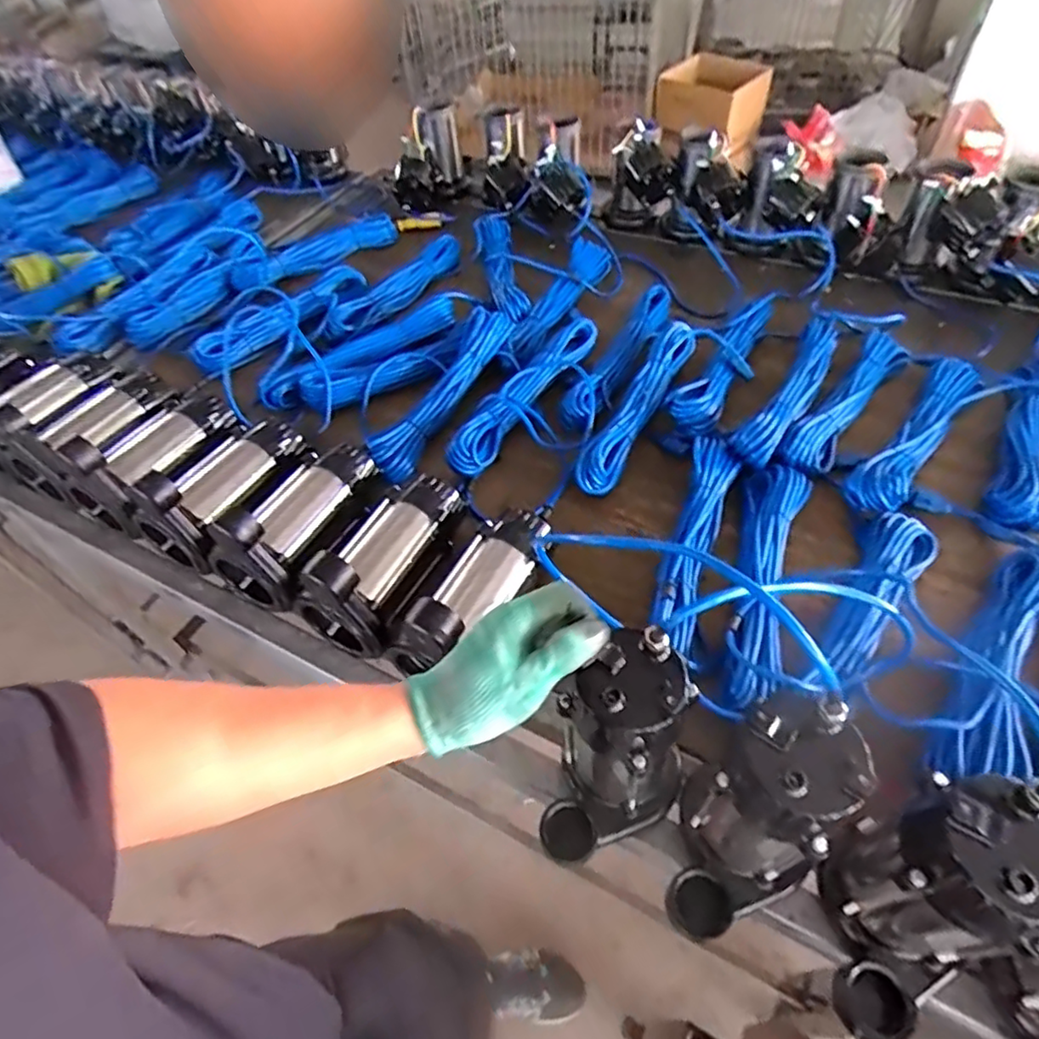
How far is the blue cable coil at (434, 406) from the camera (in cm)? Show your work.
Endpoints: (505, 317), (379, 470)
Real size ≈ 32.1 cm
Apparent size = sqrt((505 - 379)^2 + (470 - 317)^2) = 198 px
Focal length ≈ 620 px
Distance from the camera = focal length * real size / apparent size = 620 * 32.1 / 198 = 100.5 cm
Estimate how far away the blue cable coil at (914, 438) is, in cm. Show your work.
Endpoints: (971, 365), (858, 512)
Real size ≈ 26.2 cm
Apparent size = sqrt((971 - 858)^2 + (512 - 365)^2) = 185 px
Distance from the camera = focal length * real size / apparent size = 620 * 26.2 / 185 = 87.8 cm
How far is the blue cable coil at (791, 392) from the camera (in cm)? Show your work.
Endpoints: (836, 325), (741, 462)
Real size ≈ 24.7 cm
Apparent size = sqrt((836 - 741)^2 + (462 - 325)^2) = 167 px
Distance from the camera = focal length * real size / apparent size = 620 * 24.7 / 167 = 91.7 cm
